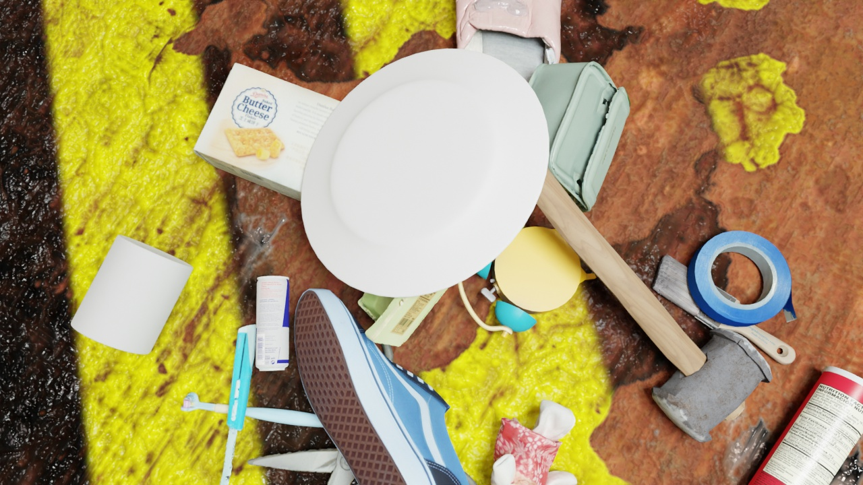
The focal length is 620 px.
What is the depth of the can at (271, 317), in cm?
62.9
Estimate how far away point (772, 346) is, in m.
0.594
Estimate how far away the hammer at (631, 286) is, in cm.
55.3
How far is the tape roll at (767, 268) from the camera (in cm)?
59.3
